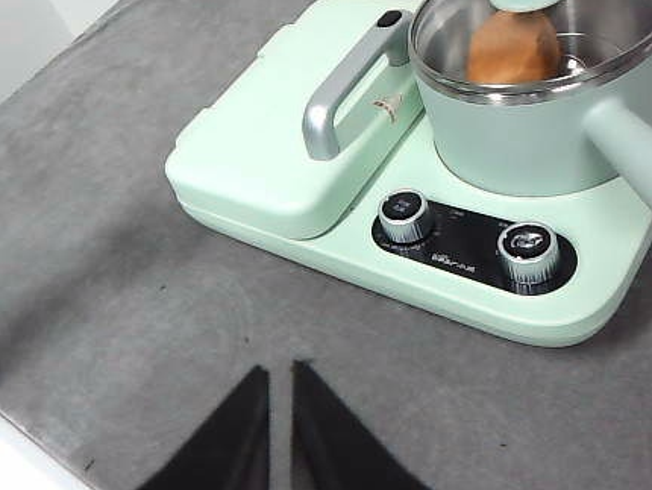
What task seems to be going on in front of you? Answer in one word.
Cooking
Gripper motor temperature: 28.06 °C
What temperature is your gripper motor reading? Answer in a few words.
28.06 °C
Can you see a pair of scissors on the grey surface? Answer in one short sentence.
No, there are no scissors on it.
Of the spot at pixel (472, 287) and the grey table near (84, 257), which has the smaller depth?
the spot at pixel (472, 287)
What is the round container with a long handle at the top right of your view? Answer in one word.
Pot
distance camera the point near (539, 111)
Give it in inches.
around 15.6 inches
